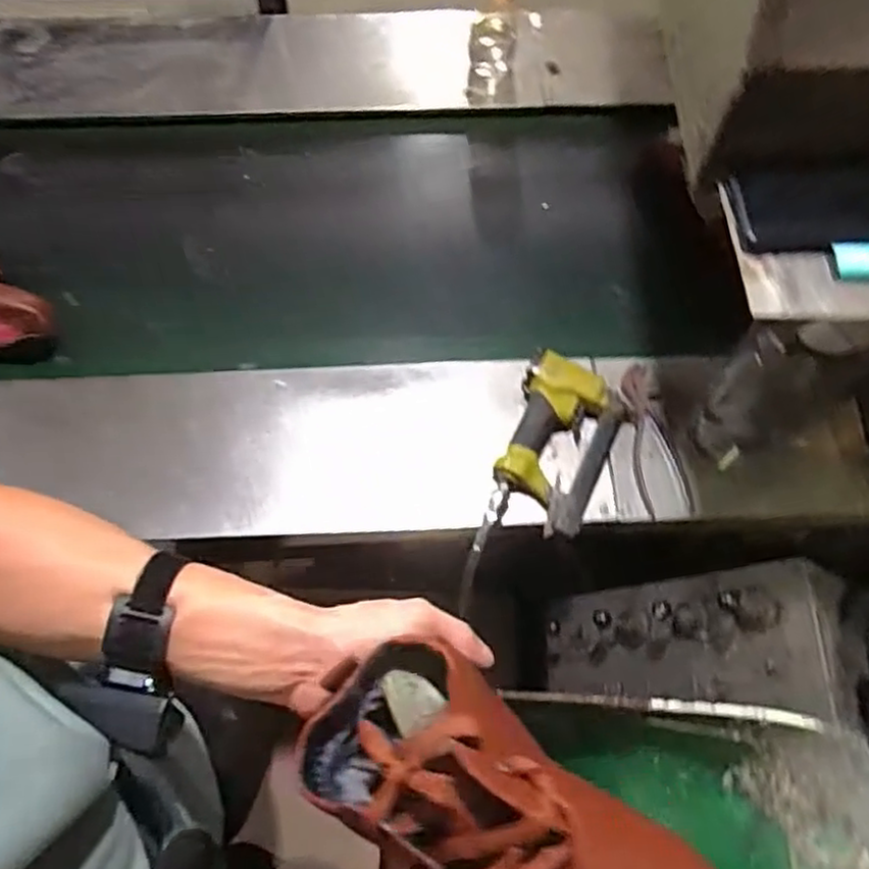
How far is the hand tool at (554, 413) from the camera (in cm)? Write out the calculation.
Opposite edges: (607, 383), (545, 529)
Actual size parallel to the image plane ≈ 19.0 cm
Size in the image = √((607 - 545)² + (529 - 383)²) = 159 px
Focal length ≈ 730 px
Distance = focal length · actual size / size in the image = 730 · 19.0 / 159 = 87.2 cm
